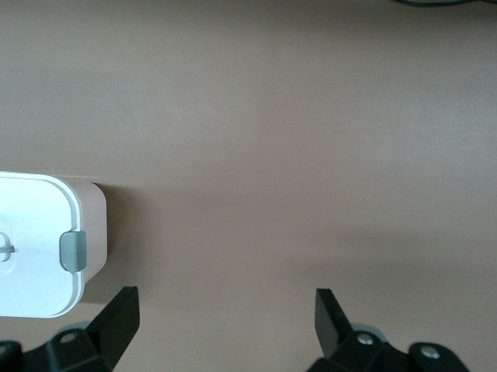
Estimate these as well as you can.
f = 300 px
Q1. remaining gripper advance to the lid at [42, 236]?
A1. 30.4 cm

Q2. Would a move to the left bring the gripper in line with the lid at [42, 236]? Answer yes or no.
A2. yes

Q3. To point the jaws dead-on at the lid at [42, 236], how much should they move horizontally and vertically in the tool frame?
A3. left 31.4 cm / down 5.4 cm

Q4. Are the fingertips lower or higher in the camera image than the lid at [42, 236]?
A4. lower

